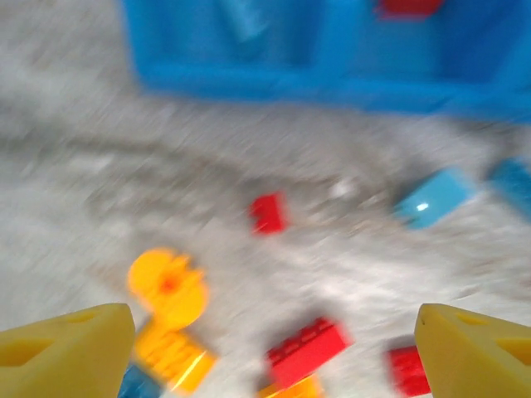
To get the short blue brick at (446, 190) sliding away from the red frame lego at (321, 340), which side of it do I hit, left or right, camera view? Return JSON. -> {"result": "left"}
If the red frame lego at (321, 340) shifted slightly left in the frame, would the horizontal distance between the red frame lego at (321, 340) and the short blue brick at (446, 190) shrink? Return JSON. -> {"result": "no"}
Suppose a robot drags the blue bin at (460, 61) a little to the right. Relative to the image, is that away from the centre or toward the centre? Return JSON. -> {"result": "away from the centre"}
